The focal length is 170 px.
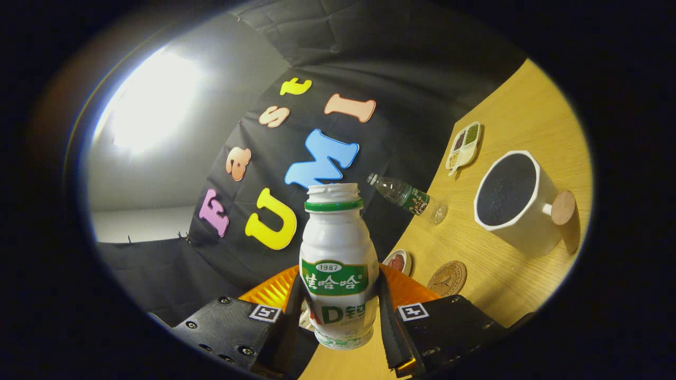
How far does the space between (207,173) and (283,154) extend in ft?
2.421

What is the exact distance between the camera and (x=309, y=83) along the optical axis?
2.982 ft

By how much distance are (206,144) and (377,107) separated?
1269 millimetres

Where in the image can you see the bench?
(523, 122)

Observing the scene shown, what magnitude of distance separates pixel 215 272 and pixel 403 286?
4.141 feet

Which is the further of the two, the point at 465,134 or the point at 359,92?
the point at 359,92

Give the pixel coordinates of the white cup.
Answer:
[514, 203]

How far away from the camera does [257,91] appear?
99.3 centimetres

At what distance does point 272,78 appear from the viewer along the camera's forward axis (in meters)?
0.975

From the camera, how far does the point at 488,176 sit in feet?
0.437

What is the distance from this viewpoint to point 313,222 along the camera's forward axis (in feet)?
0.340

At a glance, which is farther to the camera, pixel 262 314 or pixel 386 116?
pixel 386 116

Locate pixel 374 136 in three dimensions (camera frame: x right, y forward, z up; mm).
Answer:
(157, 816, 349)

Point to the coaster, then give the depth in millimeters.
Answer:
(447, 278), 225 millimeters

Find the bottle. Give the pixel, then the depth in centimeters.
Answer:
[338, 248], 9.5 centimeters

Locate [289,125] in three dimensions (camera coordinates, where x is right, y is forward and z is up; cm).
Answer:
(-32.0, 91.9, 48.4)

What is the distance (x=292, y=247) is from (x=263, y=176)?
1.599ft

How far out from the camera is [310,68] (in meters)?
0.840

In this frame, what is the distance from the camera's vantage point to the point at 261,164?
36.56 inches

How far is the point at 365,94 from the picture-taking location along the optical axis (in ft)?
2.660

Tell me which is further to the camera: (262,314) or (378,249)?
(378,249)
